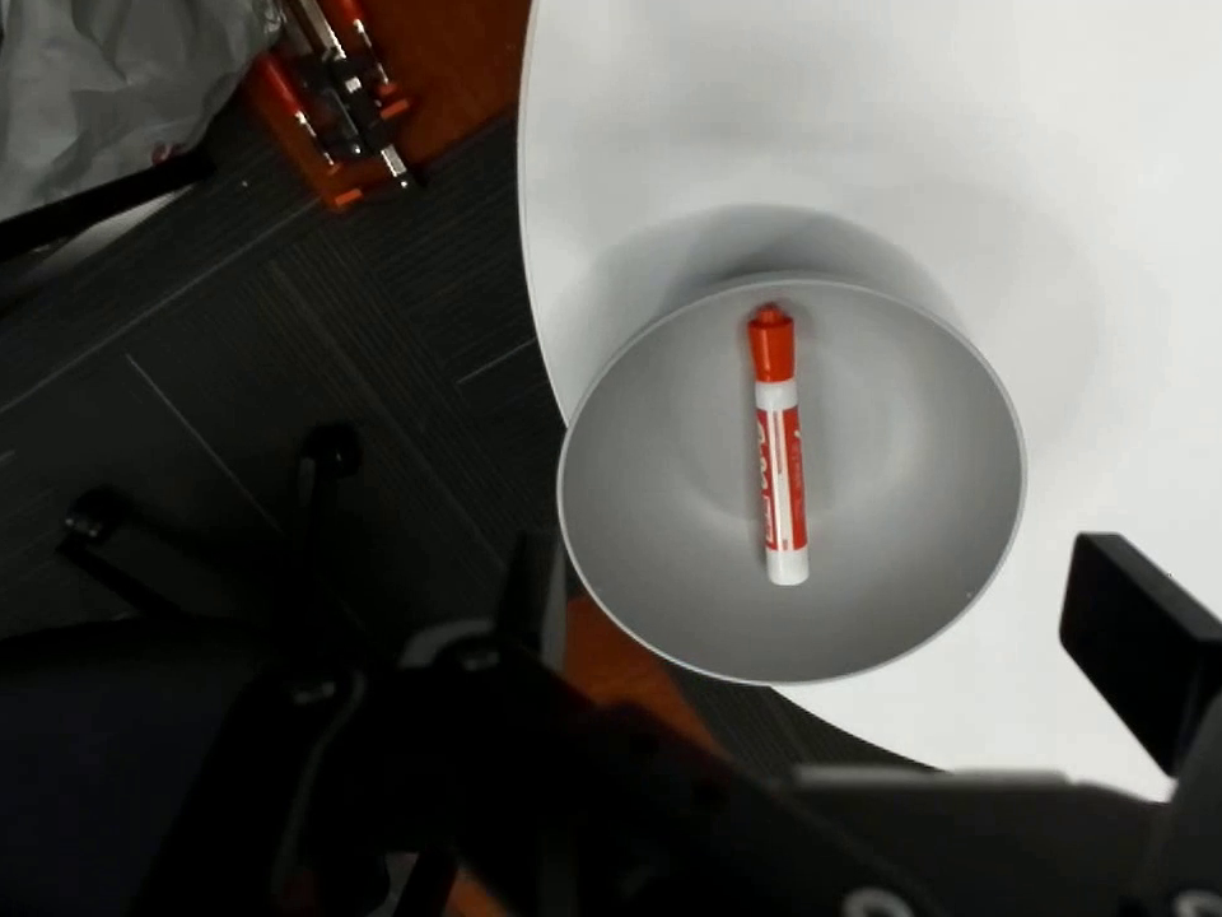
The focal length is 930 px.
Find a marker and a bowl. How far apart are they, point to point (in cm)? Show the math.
Marker: pixel (783, 460), depth ~ 38.8 cm
Bowl: pixel (922, 549), depth ~ 39.7 cm
Difference in the image plane ~ 7.1 cm
Depth difference = 39.7 - 38.8 = 0.9 cm
Total distance = sqrt(difference in the image plane**2 + depth difference**2) = sqrt(7.1**2 + 0.9**2) = 7.2 cm
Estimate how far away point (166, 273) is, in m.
1.139
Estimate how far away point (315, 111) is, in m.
1.033
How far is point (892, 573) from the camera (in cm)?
40.3
